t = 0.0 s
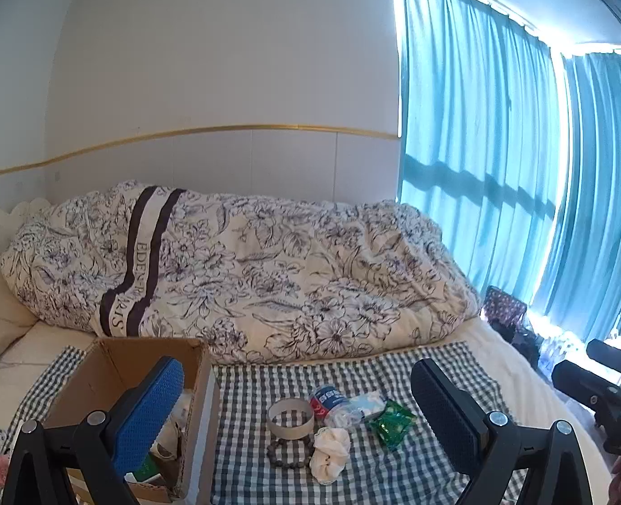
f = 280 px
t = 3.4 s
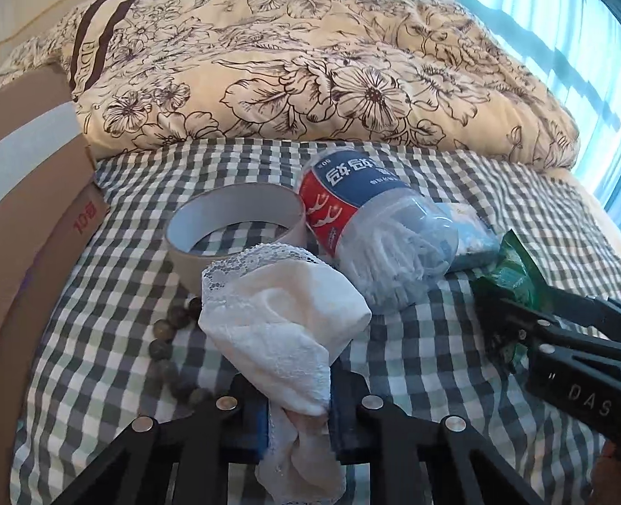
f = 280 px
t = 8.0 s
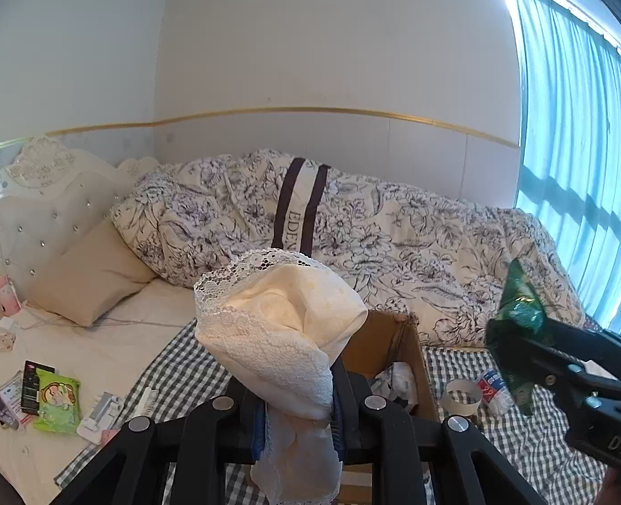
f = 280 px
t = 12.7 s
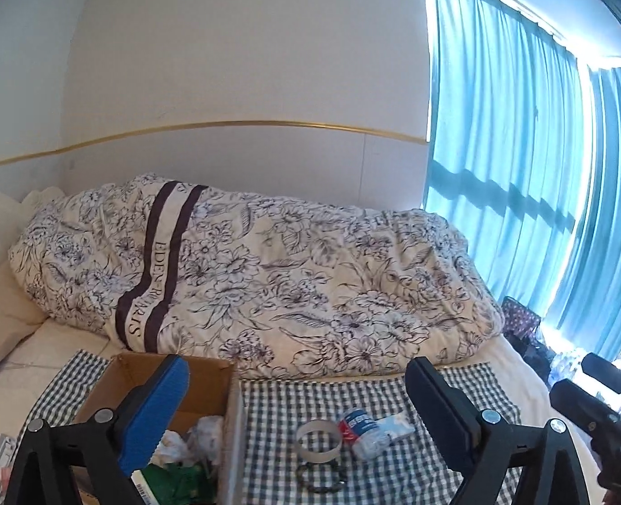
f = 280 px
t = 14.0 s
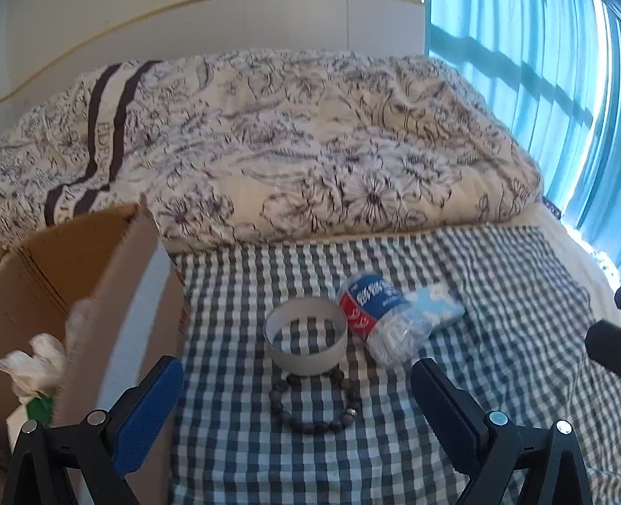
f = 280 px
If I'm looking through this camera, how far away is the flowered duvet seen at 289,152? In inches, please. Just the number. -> 16.5
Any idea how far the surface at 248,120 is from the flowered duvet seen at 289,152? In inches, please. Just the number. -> 6.4
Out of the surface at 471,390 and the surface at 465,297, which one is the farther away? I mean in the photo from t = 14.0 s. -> surface at 465,297
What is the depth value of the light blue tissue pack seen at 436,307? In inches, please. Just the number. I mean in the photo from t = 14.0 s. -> 11.0
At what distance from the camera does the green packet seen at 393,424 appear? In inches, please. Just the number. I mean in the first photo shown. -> 15.6
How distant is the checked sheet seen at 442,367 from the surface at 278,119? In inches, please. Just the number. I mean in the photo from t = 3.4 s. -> 10.2
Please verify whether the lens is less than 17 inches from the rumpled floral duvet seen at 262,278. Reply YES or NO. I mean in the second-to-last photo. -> NO
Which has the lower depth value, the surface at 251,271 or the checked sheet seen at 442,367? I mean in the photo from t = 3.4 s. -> surface at 251,271
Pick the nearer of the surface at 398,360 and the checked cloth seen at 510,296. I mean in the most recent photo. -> surface at 398,360
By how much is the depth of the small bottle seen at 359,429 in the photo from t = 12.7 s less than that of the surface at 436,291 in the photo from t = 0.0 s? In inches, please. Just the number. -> 10.8
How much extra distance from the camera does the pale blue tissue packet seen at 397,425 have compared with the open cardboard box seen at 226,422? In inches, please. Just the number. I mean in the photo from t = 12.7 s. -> 5.4
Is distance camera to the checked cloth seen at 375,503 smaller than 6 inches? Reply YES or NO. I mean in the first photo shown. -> NO
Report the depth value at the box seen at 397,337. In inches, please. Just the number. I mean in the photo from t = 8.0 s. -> 18.0
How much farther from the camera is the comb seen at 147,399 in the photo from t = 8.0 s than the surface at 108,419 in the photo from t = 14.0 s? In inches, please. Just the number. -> 13.0
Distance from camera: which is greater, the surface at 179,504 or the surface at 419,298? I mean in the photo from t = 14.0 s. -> surface at 419,298
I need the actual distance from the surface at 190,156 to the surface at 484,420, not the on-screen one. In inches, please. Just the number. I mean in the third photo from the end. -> 66.4
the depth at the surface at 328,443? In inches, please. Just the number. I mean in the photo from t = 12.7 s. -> 15.8
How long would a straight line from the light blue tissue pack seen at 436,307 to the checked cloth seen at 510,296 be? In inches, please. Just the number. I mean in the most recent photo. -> 5.4
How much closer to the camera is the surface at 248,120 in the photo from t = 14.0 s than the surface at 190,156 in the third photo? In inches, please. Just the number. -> 35.9
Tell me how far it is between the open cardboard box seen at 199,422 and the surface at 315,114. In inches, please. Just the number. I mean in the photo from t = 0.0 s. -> 50.5
